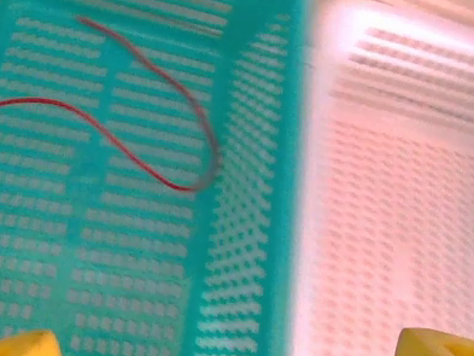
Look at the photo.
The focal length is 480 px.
Swinging the camera left or right would put the teal basket at pixel column 159, row 286 farther from the centre of view. Which is it?
Answer:
Right
If air were blown at the teal basket at pixel column 159, row 286 from the outside inward toward the photo's middle, which way would the teal basket at pixel column 159, row 286 be pushed, right or left?
Answer:
Right
